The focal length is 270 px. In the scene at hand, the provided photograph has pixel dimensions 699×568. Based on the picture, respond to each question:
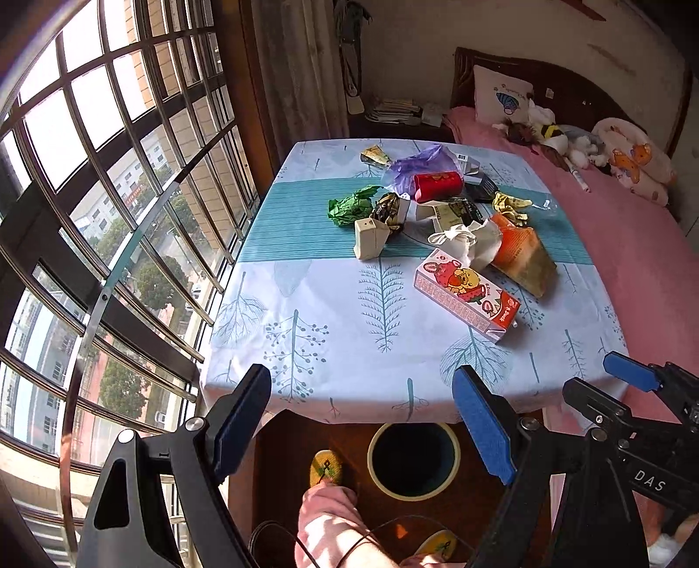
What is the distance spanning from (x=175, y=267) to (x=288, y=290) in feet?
1.338

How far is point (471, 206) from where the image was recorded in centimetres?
39.6

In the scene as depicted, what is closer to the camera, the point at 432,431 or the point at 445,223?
the point at 445,223

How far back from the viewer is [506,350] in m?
0.303

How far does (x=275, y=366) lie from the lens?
0.305 metres

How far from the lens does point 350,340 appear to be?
1.056 feet

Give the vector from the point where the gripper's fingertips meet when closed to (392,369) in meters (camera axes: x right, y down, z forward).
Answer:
(0.037, 0.046, 0.168)

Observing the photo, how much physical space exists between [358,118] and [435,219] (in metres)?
1.079

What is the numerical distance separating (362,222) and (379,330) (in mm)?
146

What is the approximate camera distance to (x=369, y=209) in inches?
16.07

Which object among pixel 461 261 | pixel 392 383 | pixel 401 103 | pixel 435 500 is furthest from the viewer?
pixel 401 103

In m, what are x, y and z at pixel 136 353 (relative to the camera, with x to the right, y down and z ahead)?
(-0.476, 0.116, 0.412)

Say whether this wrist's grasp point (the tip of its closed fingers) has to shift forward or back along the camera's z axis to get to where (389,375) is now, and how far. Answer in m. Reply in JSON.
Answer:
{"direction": "forward", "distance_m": 0.165}

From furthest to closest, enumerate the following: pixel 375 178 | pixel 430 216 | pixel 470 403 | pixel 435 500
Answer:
1. pixel 435 500
2. pixel 375 178
3. pixel 430 216
4. pixel 470 403

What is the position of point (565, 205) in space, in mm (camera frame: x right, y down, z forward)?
(733, -336, 702)

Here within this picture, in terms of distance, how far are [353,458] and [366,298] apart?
0.687m

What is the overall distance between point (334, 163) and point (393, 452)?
31.78 inches

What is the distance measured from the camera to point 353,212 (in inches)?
16.20

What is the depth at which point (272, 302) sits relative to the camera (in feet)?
1.172

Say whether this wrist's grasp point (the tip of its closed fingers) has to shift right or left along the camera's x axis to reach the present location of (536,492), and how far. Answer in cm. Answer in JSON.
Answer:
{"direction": "right", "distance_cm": 4.7}

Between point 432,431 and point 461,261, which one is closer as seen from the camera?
point 461,261

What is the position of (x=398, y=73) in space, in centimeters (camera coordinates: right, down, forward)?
(21.6, -127.4, 110.1)

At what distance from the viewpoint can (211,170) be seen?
64.7cm

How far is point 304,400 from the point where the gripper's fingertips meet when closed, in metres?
0.188

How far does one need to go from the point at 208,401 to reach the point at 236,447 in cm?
31.8

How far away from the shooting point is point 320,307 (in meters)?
0.350
